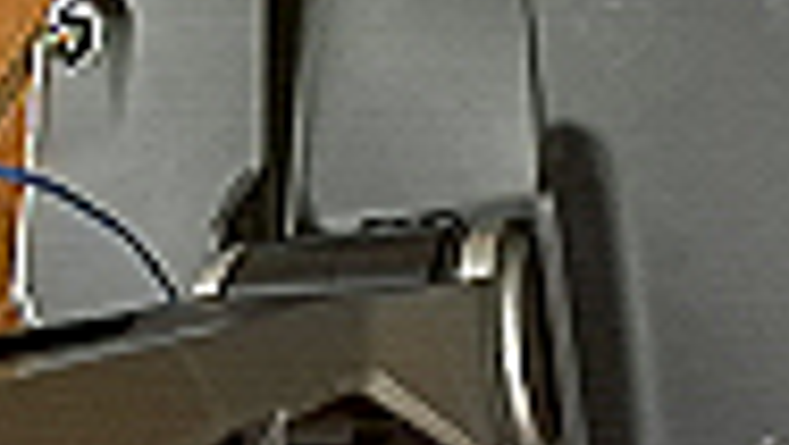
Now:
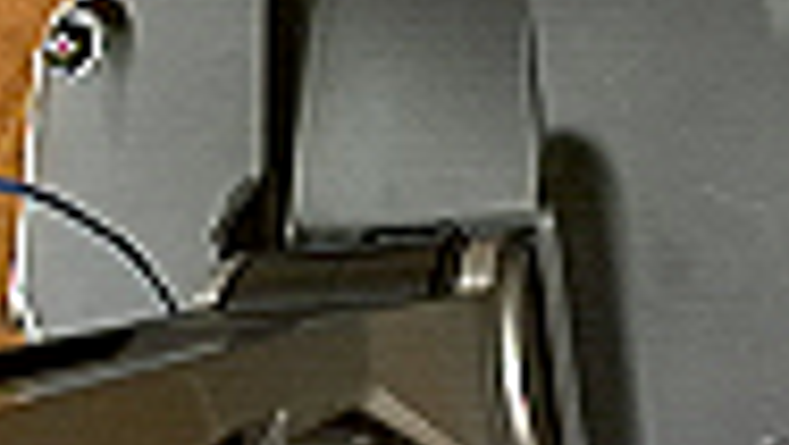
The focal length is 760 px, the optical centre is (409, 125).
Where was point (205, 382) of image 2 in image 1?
[205, 372]
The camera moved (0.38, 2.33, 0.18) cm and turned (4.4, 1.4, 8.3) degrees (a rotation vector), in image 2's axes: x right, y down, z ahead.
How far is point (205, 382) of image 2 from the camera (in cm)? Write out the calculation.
In image 1: (205, 372)
Lens distortion: small
Without the rotation = (205, 372) rotated by (-4.4, -1.4, -8.3) degrees = (222, 470)
Shift in y = 470 − 382 = 88 px
Pixels from centre = 470 − 125 = 345 px
Depth = (focal length × move down − pixels from centre × move ahead) / shift = (760 × 2.33 − 345 × 0.18) / 88 = (1770.8 − 62.1) / 88 = 1708.7 / 88 = 19.4 cm
